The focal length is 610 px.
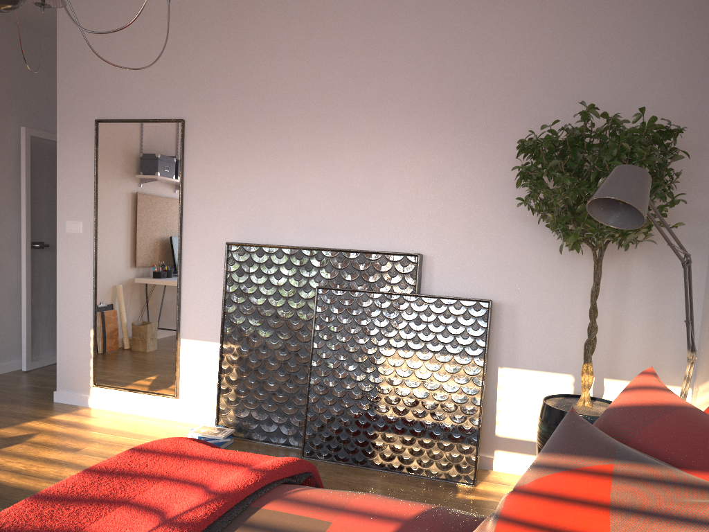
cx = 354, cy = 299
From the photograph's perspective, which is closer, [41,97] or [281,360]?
[281,360]

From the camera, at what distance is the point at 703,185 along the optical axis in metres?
3.16

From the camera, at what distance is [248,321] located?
12.7 ft

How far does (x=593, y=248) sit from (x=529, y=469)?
1.73m

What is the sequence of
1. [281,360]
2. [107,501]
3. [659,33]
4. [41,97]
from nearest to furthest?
[107,501] < [659,33] < [281,360] < [41,97]

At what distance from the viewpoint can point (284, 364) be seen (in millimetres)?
3797

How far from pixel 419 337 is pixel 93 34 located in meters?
2.99

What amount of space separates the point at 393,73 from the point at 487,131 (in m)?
0.65

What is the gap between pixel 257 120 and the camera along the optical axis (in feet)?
12.6

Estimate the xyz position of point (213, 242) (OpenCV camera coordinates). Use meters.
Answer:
(-0.92, -0.38, 4.01)

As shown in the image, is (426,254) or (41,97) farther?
(41,97)

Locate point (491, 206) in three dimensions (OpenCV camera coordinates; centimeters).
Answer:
(78, -53, 347)

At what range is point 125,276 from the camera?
13.8 feet

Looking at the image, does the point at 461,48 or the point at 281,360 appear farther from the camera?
the point at 281,360

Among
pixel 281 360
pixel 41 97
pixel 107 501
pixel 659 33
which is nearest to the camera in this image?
pixel 107 501

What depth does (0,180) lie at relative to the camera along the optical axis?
199 inches

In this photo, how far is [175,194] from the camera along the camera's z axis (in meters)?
4.04

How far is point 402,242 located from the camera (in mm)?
3641

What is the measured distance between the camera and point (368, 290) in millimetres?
3550

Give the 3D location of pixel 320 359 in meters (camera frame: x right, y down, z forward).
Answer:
(-0.20, 0.35, 3.63)

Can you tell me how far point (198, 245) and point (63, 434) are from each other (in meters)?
1.45

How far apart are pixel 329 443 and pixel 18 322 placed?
335 cm

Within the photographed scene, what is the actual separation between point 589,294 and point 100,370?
3.28 meters
